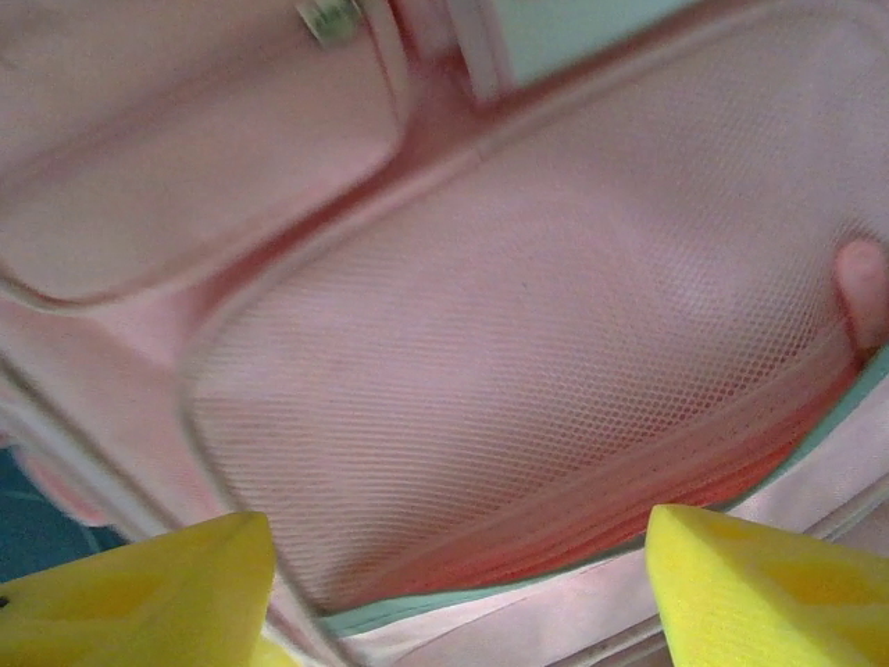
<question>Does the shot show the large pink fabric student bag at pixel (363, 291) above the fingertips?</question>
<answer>Yes.</answer>
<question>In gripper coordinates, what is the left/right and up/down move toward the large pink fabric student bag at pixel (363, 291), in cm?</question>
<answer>2.4 centimeters left and 2.1 centimeters up.</answer>
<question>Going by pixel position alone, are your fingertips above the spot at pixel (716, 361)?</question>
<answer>No.</answer>
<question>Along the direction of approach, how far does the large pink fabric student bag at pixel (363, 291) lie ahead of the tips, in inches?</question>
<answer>2.4 inches.</answer>
